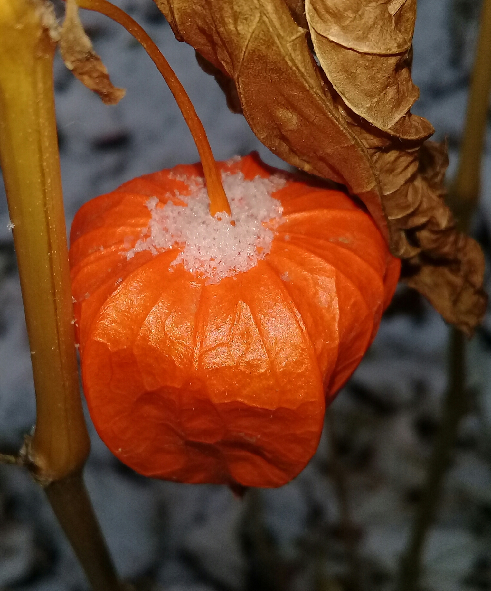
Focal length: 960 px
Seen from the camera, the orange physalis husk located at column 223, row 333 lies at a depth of 0.13 m.
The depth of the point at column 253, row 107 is 0.13 m.
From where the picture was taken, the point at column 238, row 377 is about 0.13 m away.
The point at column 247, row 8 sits 0.12 m from the camera.
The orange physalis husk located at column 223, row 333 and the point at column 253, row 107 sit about 0.03 m from each other.
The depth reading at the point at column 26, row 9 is 0.12 m.
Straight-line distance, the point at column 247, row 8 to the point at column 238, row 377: 0.05 m.
